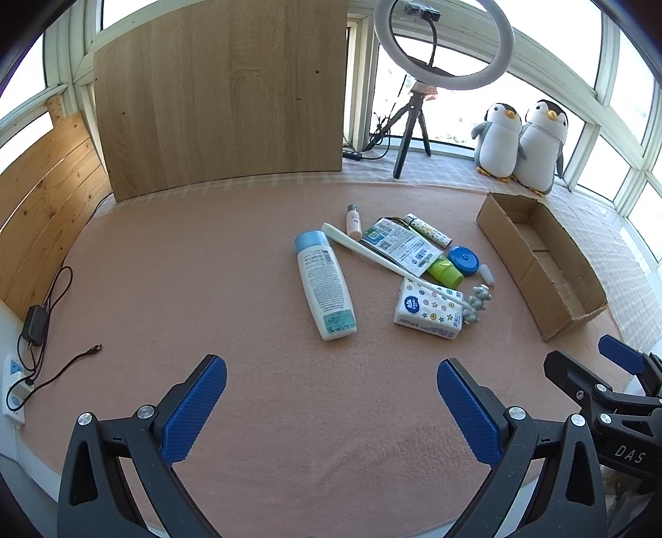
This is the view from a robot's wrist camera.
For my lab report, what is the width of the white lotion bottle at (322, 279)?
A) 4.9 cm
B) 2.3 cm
A
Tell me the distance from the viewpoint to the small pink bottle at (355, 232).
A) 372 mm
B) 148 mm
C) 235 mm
A
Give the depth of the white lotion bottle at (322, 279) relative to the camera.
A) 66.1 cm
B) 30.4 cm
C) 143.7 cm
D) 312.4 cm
B
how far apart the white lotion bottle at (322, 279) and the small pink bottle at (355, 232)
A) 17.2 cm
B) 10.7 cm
B
